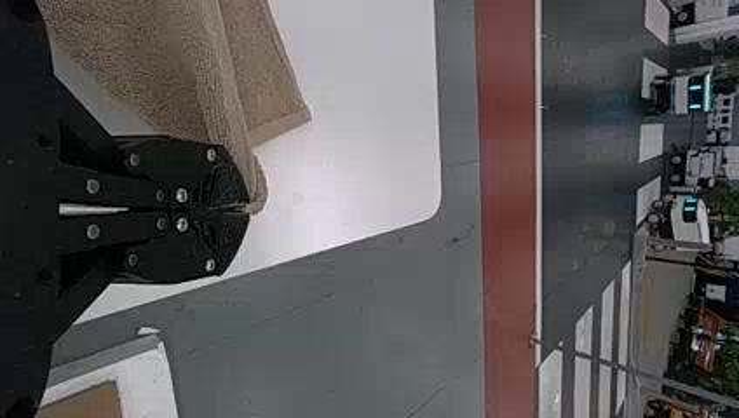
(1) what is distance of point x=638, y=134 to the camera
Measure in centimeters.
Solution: 528.3 centimeters
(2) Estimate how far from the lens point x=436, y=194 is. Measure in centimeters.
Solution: 57.4 centimeters
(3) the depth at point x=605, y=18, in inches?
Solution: 153.2 inches
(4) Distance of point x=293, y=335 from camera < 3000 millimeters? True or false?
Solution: true
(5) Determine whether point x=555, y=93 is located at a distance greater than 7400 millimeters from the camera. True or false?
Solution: false
